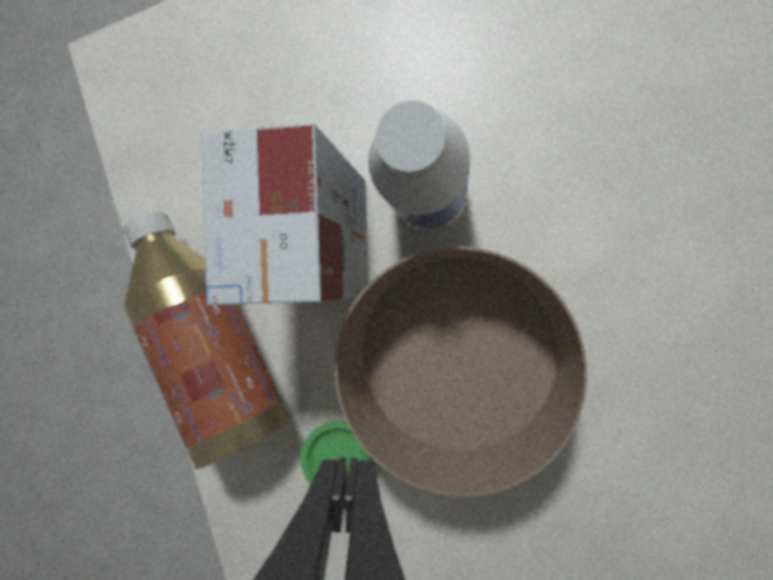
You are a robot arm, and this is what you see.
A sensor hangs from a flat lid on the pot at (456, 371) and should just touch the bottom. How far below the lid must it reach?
6.6cm.
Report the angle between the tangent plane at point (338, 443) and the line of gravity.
90 degrees.
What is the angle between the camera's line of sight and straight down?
9 degrees.
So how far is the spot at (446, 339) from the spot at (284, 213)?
15.3cm.
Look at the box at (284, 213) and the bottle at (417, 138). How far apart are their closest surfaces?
1.8cm.
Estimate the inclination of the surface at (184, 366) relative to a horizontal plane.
6 degrees.
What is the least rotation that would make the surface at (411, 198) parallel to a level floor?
63 degrees.
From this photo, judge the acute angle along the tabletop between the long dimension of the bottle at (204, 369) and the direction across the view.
64 degrees.
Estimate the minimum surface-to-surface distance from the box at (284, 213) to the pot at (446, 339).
0.4cm.
